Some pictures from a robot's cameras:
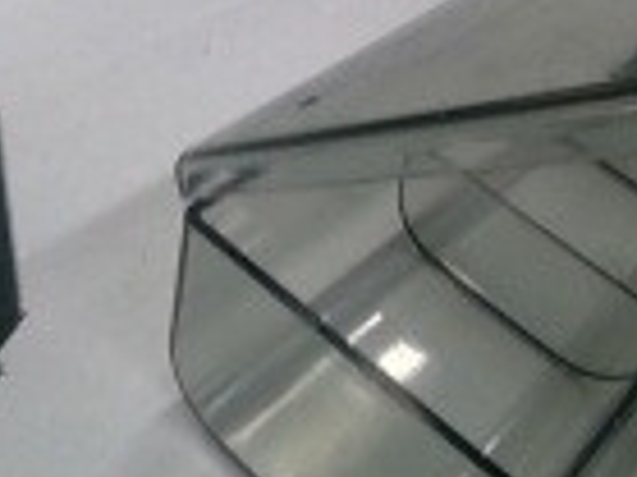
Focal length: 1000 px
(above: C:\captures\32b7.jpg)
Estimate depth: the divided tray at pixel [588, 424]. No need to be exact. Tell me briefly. About 185 mm.
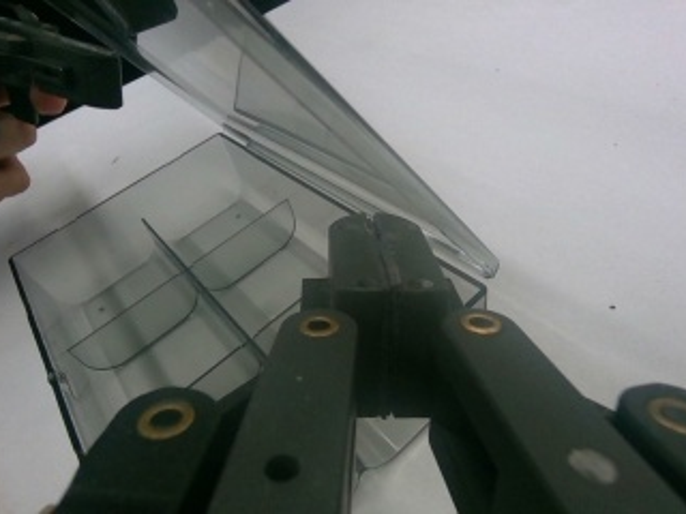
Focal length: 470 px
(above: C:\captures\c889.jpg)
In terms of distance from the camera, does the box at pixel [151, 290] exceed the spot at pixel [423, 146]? no
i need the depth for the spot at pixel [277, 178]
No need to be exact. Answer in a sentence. That's 222 mm.
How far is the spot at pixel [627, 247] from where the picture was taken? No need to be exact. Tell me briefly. Estimated at 194 mm.
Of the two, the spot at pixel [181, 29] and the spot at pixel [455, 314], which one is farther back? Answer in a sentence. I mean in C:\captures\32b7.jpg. The spot at pixel [181, 29] is further away.
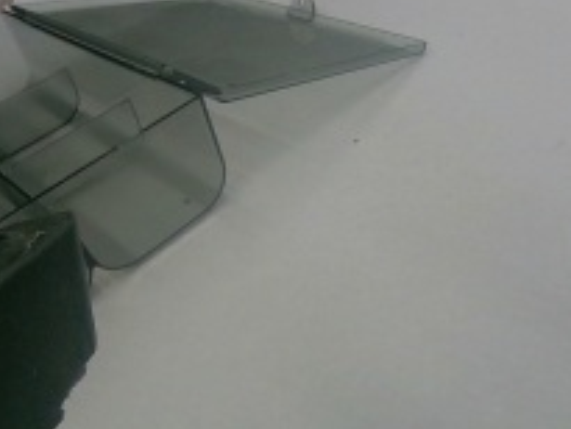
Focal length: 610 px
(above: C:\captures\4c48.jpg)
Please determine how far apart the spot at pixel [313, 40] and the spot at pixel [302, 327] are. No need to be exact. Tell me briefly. 192 mm or so.
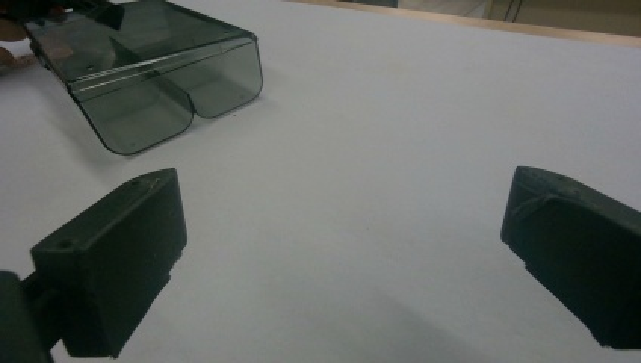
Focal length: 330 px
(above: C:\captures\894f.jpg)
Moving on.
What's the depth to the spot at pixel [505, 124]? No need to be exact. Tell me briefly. Around 219 mm.
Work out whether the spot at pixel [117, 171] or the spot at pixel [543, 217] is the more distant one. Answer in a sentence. That would be the spot at pixel [117, 171].
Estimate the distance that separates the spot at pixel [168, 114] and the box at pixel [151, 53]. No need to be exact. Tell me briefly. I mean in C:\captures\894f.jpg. Just about 39 mm.
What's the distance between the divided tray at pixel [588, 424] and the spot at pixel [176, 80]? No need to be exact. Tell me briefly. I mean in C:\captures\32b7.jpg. Looks like 117 mm.
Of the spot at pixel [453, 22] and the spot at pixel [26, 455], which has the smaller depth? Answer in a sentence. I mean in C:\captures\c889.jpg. The spot at pixel [26, 455] is closer.
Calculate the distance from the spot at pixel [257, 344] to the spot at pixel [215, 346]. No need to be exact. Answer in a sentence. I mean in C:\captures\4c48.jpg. I get 13 mm.
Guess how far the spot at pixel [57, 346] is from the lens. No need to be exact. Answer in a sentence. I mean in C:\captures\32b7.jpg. The camera is 176 mm from the spot at pixel [57, 346].
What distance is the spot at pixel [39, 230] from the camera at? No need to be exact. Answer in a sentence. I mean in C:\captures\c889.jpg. I'd say 314 mm.
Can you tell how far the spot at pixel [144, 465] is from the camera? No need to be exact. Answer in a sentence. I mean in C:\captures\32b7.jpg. The spot at pixel [144, 465] sits about 165 mm away.
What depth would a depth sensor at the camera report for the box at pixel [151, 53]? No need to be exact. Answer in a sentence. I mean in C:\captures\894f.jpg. Its depth is about 209 mm.
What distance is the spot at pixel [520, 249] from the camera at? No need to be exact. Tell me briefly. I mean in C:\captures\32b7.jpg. 212 mm.
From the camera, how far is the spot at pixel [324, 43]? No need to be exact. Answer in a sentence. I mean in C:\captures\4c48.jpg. I'd say 321 mm.
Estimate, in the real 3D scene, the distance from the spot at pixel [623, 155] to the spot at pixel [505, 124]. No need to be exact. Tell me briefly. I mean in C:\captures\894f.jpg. About 64 mm.
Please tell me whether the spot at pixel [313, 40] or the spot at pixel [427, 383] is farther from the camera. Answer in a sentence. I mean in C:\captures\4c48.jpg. It would be the spot at pixel [313, 40].
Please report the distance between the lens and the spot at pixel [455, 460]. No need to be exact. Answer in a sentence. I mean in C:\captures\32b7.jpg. It's about 174 mm away.
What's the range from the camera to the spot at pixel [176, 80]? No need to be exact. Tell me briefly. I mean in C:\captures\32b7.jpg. Estimated at 229 mm.
